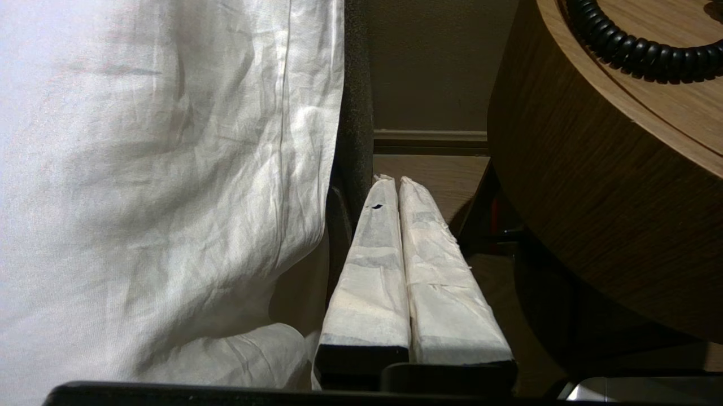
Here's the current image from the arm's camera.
Given the spot at x=113, y=230 and the spot at x=630, y=114, the farther one from the lens is the spot at x=630, y=114.
Measured from the camera, the closer of the spot at x=386, y=43 and the spot at x=14, y=333 is the spot at x=14, y=333.
In this image, the depth of the spot at x=24, y=302 is roughly 12.2 cm.
Between the spot at x=586, y=271 and the spot at x=261, y=215, the object deeper in the scene is the spot at x=586, y=271.
Going straight from the spot at x=113, y=230 to the spot at x=630, y=114 covers 25.2 cm.
The distance separating the spot at x=24, y=302 and the spot at x=14, y=333 is roughly 1.0 cm.
